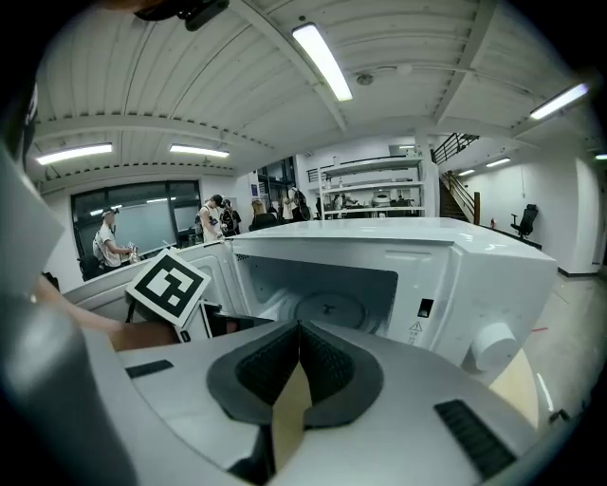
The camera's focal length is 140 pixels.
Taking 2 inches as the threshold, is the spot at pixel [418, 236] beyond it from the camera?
Yes.
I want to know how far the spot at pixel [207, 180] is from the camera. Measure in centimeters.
346.8 centimeters.
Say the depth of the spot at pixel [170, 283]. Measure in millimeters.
108 millimeters.
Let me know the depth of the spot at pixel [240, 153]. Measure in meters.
3.000 meters.
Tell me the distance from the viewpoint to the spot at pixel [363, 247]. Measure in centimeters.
12.1 centimeters.
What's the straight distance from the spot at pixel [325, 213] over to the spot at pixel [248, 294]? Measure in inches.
101.7 inches.
